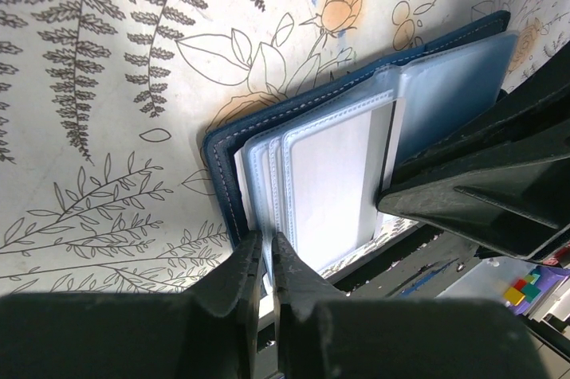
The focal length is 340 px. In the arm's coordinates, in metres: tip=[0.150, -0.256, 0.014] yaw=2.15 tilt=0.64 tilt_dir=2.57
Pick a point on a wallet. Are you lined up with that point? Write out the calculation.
Wallet: at (368, 95)
Where the gripper would land if lowered vertically: (257, 229)
Gap right in the picture ≈ 0.041 m
Gap up in the picture ≈ 0.058 m
Picture right, in the arm's axes = (cos(yaw), sin(yaw)) = (cos(2.15), sin(2.15)) = (-0.547, 0.837)
Picture up, in the arm's axes = (-sin(yaw), cos(yaw)) = (-0.837, -0.547)
Move = gap right * picture right + gap up * picture up = 0.041 * (-0.547, 0.837) + 0.058 * (-0.837, -0.547) = (-0.071, 0.003) m
New position = tip + move = (0.150, -0.256) + (-0.071, 0.003) = (0.079, -0.253) m
Length of the move = sqrt((-0.071)^2 + 0.003^2) = 0.071 m
Lined up (within 0.02 m)? 0.071 >= 0.02, so no
